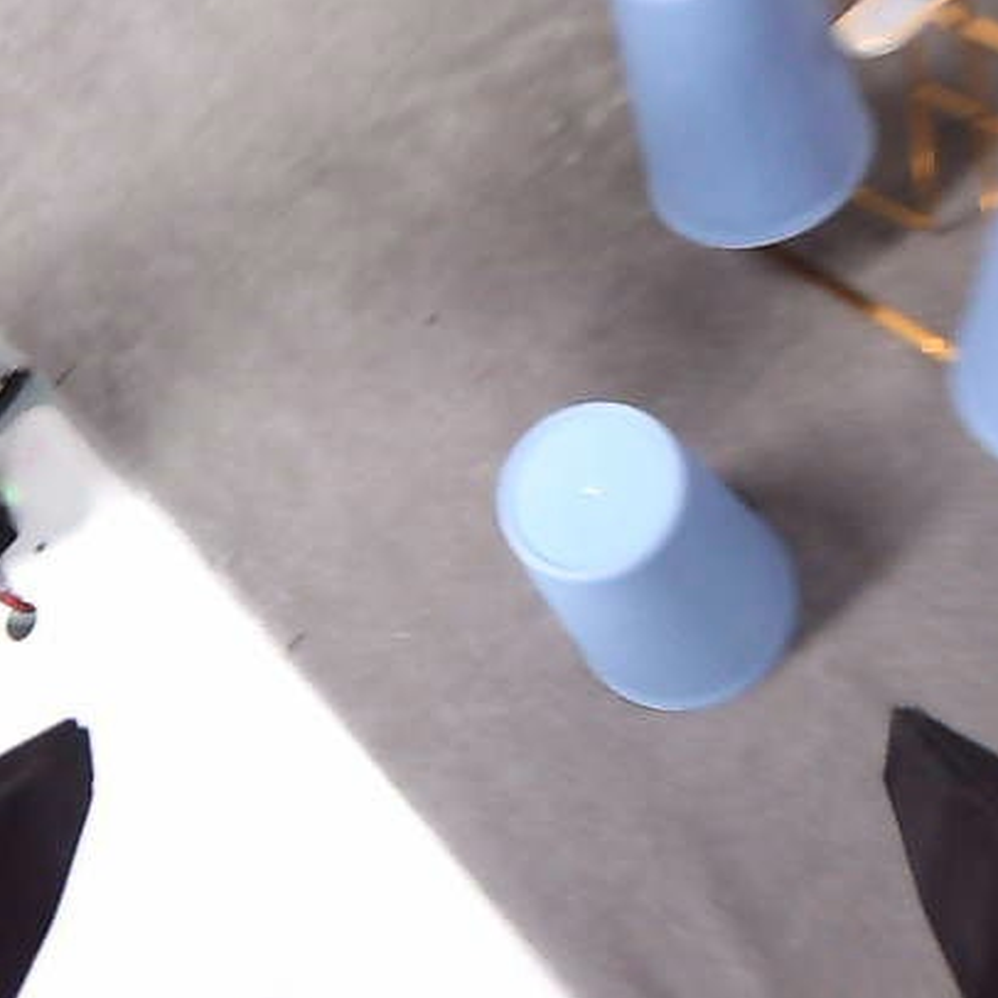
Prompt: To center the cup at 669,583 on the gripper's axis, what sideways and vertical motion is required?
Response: 5.2 cm to the right; 7.1 cm down

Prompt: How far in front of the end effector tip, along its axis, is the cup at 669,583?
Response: 18.4 cm

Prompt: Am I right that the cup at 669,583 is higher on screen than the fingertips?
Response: yes

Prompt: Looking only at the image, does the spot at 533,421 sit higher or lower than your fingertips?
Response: higher

